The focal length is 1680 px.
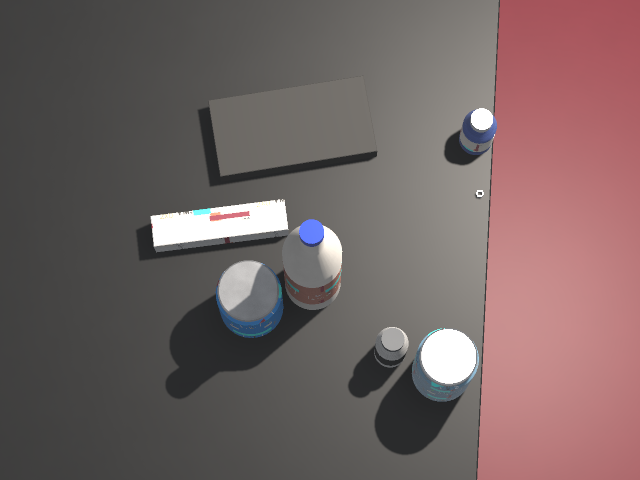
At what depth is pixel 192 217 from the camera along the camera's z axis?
89.82 inches

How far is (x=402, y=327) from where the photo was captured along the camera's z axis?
2284 millimetres

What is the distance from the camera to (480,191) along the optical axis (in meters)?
2.32

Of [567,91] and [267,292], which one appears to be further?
[567,91]

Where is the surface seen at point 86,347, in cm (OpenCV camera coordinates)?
(-31.7, 14.6, 227.8)

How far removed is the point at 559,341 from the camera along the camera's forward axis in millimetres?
3109

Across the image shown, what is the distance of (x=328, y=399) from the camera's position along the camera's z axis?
89.04 inches

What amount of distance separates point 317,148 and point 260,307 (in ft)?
0.88

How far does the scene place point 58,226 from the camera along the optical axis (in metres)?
2.32

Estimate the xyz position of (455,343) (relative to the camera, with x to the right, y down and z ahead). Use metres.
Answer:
(0.173, 0.132, 2.138)

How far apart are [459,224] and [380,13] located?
0.33m

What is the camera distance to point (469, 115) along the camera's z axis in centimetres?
227.6

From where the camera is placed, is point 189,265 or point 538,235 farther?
point 538,235

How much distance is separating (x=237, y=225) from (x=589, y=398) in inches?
41.59

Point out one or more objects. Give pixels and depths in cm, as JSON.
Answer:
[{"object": "bottle", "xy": [312, 265], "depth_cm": 207.9}]

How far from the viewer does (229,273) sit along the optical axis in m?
2.18

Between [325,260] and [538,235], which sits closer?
[325,260]

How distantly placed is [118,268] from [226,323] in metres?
0.18
